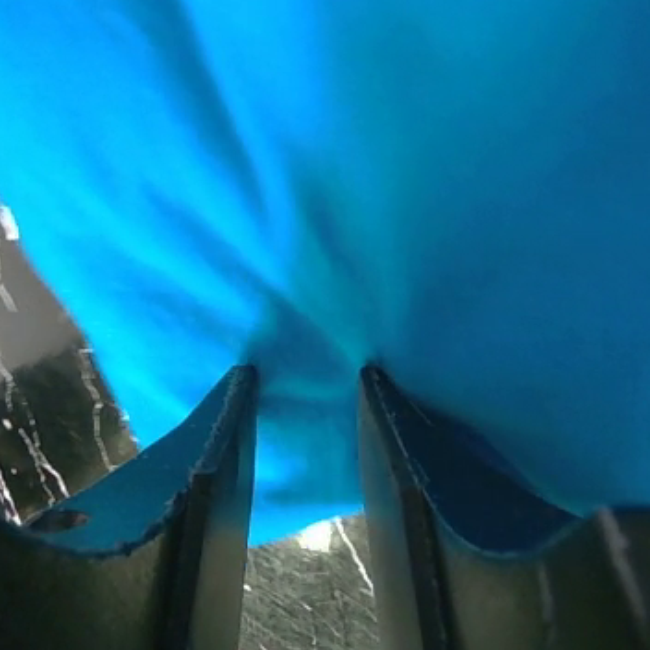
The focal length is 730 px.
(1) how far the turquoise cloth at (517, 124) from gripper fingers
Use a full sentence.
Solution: Measured from the fingertips, the turquoise cloth at (517, 124) is 6.8cm away.
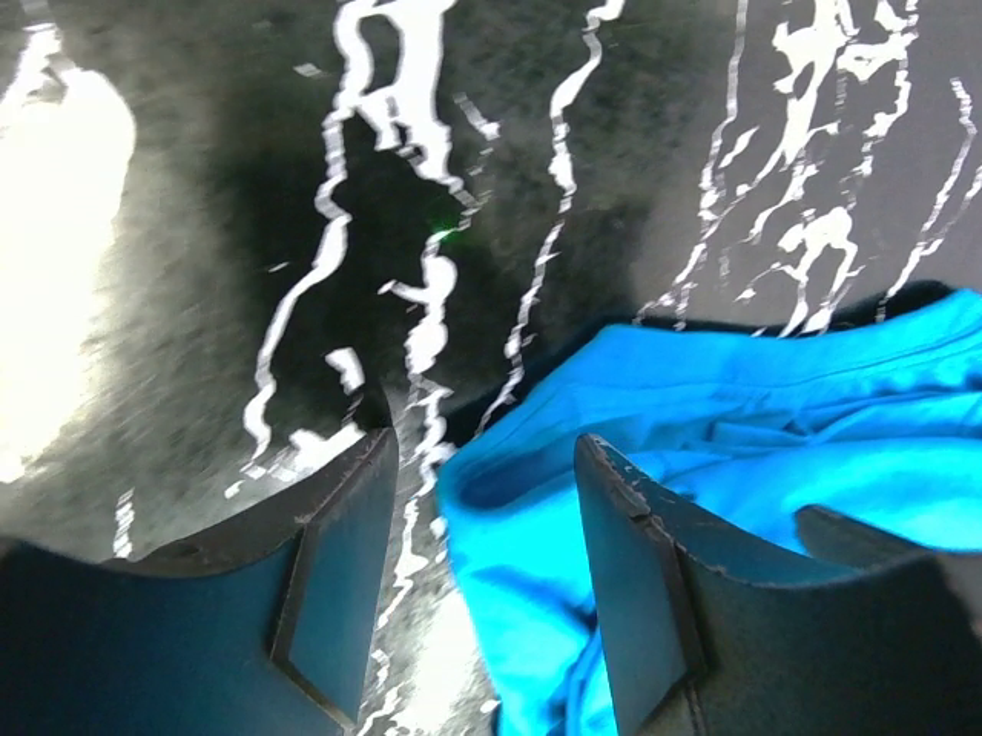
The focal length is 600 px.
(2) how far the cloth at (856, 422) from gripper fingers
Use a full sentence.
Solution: Measured from the fingertips, the cloth at (856, 422) is 13.6cm away.
